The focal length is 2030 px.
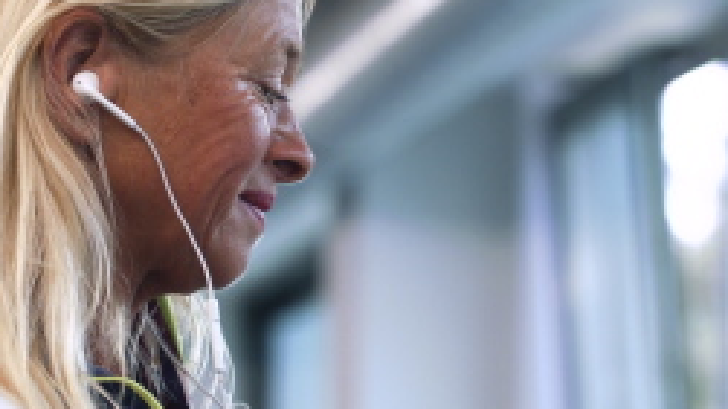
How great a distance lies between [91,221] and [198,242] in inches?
4.9

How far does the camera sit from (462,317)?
8523mm

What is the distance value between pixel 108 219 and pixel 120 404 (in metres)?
0.13

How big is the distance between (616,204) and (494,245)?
92cm

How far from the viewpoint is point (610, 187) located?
7817 millimetres

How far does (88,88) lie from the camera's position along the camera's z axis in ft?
4.61

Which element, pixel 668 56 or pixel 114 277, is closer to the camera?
pixel 114 277

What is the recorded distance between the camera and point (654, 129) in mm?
7492

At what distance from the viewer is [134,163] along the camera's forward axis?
4.76 ft

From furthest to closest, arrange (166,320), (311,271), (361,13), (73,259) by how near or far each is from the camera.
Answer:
(311,271)
(361,13)
(166,320)
(73,259)

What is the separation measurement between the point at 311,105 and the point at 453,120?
1571 millimetres

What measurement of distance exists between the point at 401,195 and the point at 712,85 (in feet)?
6.21

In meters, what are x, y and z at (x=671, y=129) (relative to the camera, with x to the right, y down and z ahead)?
(1.12, -0.28, 7.39)

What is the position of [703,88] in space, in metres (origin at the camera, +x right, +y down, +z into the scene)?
(1.20, -0.41, 7.14)

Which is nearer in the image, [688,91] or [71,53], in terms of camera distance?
[71,53]

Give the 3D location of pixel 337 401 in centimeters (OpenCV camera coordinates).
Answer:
(-11, 87, 896)

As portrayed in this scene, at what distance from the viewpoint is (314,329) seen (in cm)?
1151

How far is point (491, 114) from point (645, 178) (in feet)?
4.03

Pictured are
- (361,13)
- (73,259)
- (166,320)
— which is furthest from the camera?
(361,13)

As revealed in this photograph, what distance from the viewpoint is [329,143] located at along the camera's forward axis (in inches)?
297

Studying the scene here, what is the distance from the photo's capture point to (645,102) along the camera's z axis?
754 cm

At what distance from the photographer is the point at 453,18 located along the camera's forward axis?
5.66 metres
